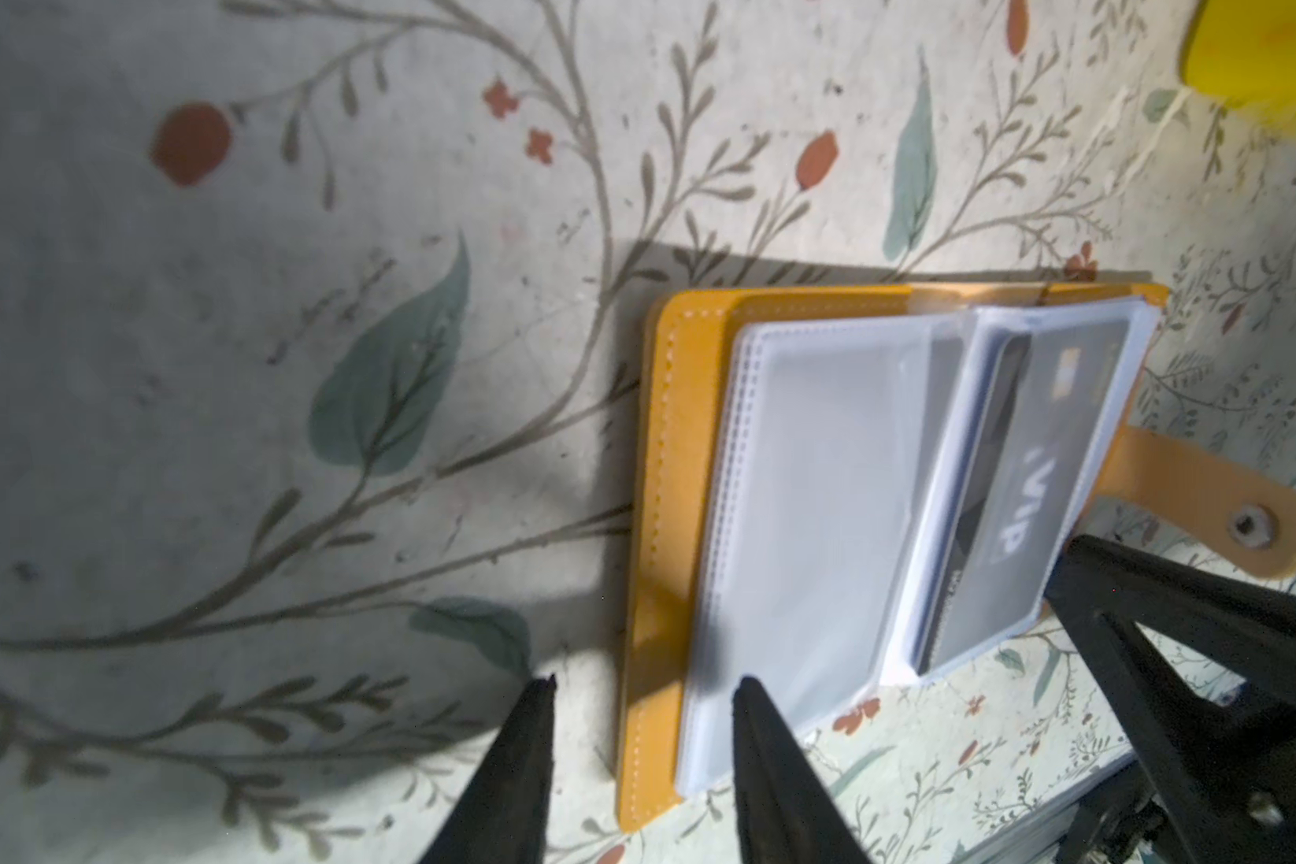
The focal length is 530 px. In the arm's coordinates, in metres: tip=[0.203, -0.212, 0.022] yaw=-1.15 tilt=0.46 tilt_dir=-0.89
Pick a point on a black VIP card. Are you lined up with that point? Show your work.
Black VIP card: pixel (1031, 459)
Where the gripper would land: (628, 701)
Offset right in the image ≈ 0.104 m
Offset up in the image ≈ 0.026 m
Image right, in the arm's axes = (cos(yaw), sin(yaw)) = (cos(-1.15), sin(-1.15)) = (0.408, -0.913)
Image up, in the arm's axes = (-sin(yaw), cos(yaw)) = (0.913, 0.408)
Move = offset right · image right + offset up · image up = 0.104 · (0.408, -0.913) + 0.026 · (0.913, 0.408) = (0.066, -0.084) m
New position = tip + move = (0.203, -0.212) + (0.066, -0.084) = (0.269, -0.296) m
Distance to move = √(0.066² + (-0.084)²) = 0.107 m
Lined up (within 0.02 m)? 0.107 ≥ 0.02, so no
